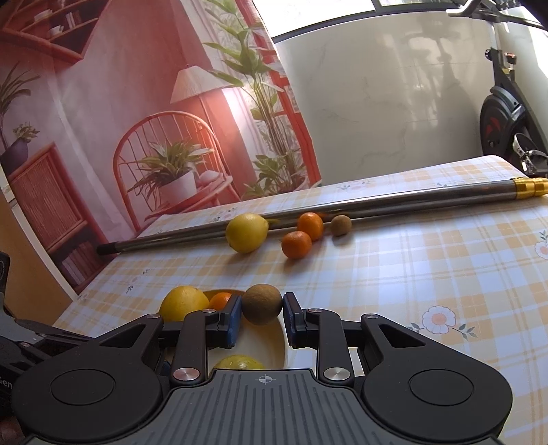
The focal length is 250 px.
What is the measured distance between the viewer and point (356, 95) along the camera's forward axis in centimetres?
111.2

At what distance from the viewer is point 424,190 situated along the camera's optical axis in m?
0.285

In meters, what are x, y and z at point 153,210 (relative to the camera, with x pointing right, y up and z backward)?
(-0.383, 0.105, -0.837)

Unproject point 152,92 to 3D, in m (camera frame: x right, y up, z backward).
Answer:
(-0.383, 0.516, -0.725)

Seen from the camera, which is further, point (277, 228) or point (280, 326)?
point (277, 228)

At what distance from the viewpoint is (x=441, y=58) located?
810 millimetres

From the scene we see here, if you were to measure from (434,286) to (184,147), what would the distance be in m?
0.875

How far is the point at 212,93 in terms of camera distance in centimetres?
86.3

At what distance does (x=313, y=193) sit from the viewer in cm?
47.9

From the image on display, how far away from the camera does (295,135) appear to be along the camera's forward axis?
114.3cm

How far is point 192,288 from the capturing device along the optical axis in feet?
0.853

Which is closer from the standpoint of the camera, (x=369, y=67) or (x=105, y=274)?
(x=105, y=274)

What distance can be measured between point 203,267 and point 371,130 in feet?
3.984

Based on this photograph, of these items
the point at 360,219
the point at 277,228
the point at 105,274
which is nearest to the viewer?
the point at 360,219

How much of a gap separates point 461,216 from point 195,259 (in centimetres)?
41.2

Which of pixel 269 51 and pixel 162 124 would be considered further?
pixel 269 51

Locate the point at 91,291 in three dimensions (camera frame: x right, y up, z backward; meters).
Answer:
(-0.390, -0.117, -0.482)

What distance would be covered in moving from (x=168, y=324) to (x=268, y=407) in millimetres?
57

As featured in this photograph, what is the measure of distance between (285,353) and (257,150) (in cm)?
98.5

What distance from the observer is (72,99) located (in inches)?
22.06

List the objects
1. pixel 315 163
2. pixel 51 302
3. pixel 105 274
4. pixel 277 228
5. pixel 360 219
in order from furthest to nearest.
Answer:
pixel 315 163 → pixel 51 302 → pixel 105 274 → pixel 277 228 → pixel 360 219

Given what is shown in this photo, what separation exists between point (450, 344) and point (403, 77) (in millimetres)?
1355

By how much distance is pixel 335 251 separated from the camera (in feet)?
1.008
